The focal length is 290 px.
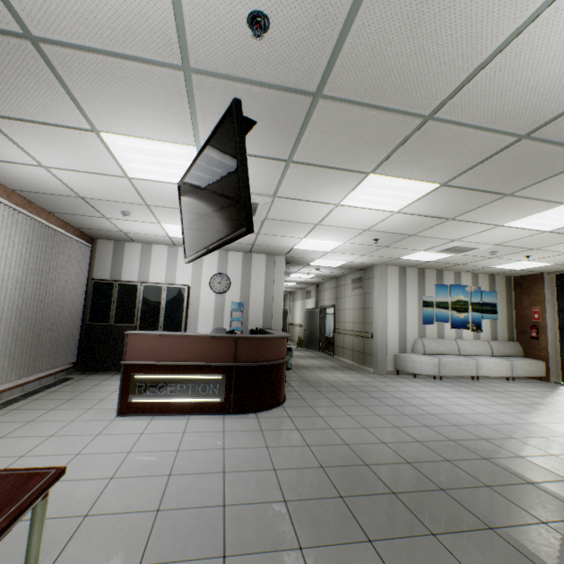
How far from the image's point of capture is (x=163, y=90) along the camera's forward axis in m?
2.32

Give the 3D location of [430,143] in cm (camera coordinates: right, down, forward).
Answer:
(147, -136, 285)

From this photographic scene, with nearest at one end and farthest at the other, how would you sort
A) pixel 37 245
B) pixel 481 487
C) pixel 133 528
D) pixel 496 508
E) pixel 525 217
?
pixel 133 528
pixel 496 508
pixel 481 487
pixel 525 217
pixel 37 245

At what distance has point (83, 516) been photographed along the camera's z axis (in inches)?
82.4

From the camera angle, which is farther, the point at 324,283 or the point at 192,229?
the point at 324,283

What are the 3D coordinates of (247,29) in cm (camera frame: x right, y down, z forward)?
(-21, -157, 180)

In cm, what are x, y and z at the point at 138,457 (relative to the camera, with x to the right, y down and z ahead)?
(-150, 183, 297)

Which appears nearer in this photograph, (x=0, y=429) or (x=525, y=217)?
(x=0, y=429)

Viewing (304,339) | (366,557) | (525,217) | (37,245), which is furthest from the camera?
(304,339)

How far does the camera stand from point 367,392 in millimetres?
6225

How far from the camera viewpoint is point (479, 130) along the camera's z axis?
8.65ft

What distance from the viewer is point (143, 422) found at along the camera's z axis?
3.91m

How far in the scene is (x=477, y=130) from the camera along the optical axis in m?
2.63

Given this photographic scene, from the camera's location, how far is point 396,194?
3.99 metres

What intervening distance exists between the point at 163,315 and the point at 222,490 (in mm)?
5187

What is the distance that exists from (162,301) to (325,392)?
4377 mm

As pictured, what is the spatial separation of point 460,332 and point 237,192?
9732mm

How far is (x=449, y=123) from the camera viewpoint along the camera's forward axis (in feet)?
8.42

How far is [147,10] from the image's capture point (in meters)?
1.71

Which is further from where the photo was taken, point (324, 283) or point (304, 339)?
point (304, 339)

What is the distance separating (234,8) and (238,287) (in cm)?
660

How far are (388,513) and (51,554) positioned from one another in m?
2.35

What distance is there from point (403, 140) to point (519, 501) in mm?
3476
